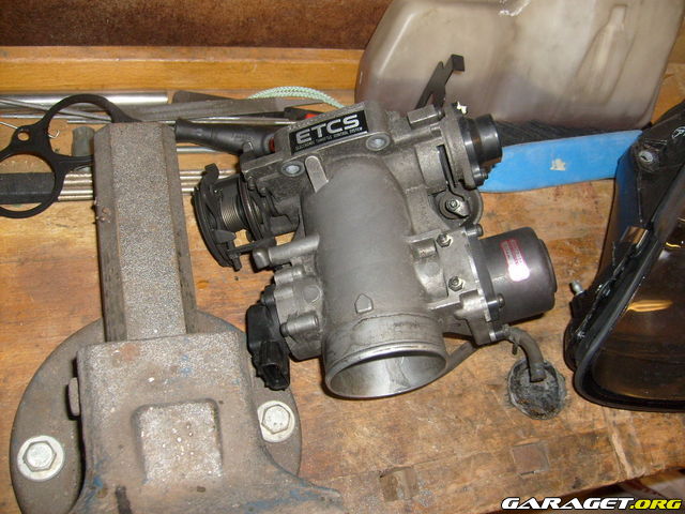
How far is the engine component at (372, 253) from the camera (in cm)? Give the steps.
Opposite edges: (208, 251), (548, 253)
Real size ~ 22.8 cm
Apparent size = sqrt((548 - 208)**2 + (253 - 251)**2) = 340 px
Focal length ~ 690 px
Depth = focal length * real size / apparent size = 690 * 22.8 / 340 = 46.3 cm
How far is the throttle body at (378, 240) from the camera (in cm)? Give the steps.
Opposite edges: (211, 254), (550, 256)
Real size ~ 22.7 cm
Apparent size = sqrt((550 - 211)**2 + (256 - 254)**2) = 339 px
Depth = focal length * real size / apparent size = 690 * 22.7 / 339 = 46.2 cm
